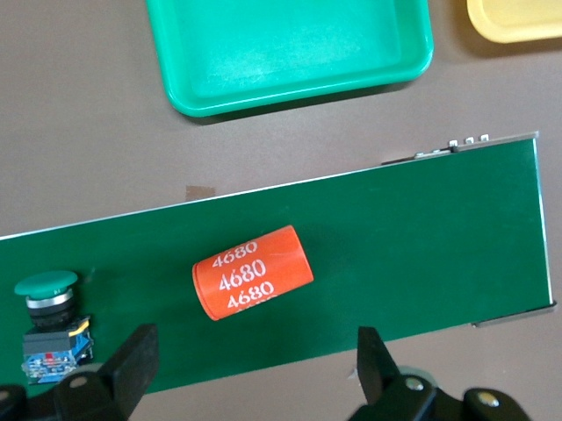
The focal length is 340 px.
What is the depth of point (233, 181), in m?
0.340
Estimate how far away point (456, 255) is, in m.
0.289
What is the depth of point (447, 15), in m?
0.338
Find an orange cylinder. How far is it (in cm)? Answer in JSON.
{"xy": [253, 272], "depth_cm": 21.8}
